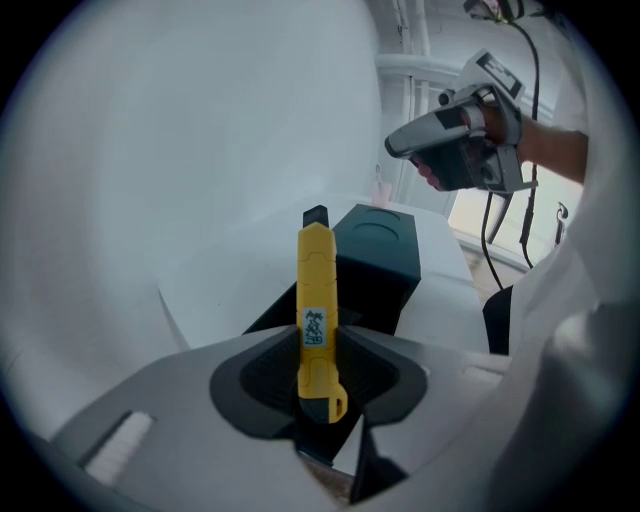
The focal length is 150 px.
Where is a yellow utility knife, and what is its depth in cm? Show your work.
Pixel: (316, 280)
Edges: (296, 324), (337, 321)
Size in pixels = sqrt((337 - 296)^2 + (324 - 321)^2) = 41 px
Physical size: about 2.9 cm
Depth = focal length * physical size / size in pixels = 150 * 2.9 / 41 = 10.6 cm
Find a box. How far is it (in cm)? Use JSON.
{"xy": [377, 261], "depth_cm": 20.6}
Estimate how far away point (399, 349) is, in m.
0.06
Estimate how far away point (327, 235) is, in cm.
11.2
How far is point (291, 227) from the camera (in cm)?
42.1
